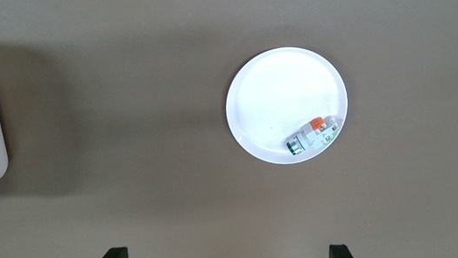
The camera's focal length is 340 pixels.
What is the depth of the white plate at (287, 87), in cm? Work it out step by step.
True size ≈ 18.3 cm
Opposite edges: (256, 156), (316, 53)
Apparent size = √((316 − 256)² + (156 − 53)²) = 119 px
Depth = focal length × true size ÷ apparent size = 340 × 18.3 ÷ 119 = 52.3 cm
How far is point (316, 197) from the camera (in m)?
0.591
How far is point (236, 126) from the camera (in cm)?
52.9
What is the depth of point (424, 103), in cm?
53.5
